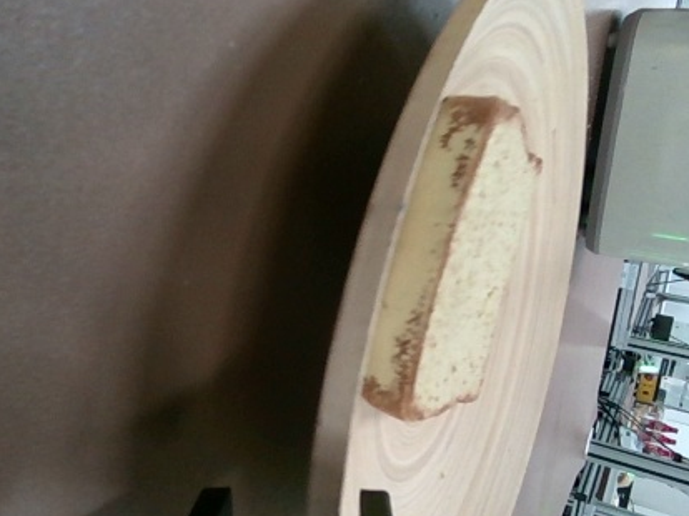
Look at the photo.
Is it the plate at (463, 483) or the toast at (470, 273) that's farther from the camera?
plate
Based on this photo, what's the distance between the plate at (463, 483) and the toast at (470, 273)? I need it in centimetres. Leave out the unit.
16.7
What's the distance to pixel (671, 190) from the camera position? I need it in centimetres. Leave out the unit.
63.5
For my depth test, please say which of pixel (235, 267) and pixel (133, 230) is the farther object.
pixel (235, 267)
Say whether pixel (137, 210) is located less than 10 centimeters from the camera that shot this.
no
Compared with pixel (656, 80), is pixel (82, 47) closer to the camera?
yes
